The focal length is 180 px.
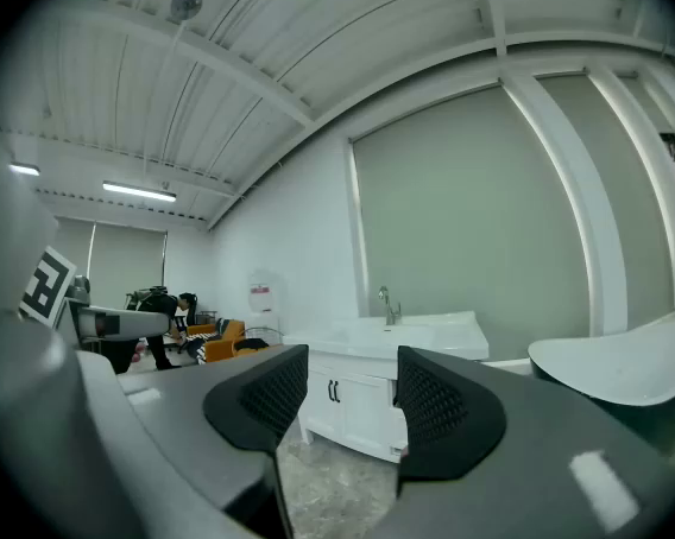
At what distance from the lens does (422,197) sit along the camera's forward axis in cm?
119.0

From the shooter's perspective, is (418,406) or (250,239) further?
(250,239)

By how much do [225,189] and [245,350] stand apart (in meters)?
2.472

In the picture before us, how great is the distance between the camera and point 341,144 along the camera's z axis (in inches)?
58.55

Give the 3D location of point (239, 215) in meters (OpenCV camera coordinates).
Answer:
(-1.698, -0.907, 2.845)

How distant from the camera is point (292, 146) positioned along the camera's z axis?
5.851 ft

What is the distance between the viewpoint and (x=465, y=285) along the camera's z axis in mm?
1001

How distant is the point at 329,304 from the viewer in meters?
1.471

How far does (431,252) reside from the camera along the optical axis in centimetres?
114.4

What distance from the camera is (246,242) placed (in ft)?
8.378

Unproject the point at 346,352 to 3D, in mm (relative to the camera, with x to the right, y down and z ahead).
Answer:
(35, 369, 767)

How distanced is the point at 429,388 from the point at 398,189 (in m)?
1.493

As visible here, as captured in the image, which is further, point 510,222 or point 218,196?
point 218,196

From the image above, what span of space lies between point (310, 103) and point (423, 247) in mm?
1774

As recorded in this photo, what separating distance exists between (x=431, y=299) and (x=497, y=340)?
1.688ft

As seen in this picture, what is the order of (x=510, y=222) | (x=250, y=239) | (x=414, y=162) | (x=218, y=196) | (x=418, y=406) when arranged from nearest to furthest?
(x=418, y=406) < (x=510, y=222) < (x=414, y=162) < (x=250, y=239) < (x=218, y=196)

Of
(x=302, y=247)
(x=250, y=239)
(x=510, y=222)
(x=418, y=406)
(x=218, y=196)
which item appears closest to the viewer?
(x=418, y=406)

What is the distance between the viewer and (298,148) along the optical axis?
190.7 centimetres

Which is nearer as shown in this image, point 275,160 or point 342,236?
point 342,236

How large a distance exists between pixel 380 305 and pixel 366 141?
1550 mm

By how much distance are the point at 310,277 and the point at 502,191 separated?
1.642 meters

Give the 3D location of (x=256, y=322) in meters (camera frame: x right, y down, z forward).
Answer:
(-0.838, 0.544, 1.757)

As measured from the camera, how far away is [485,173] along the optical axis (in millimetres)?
904
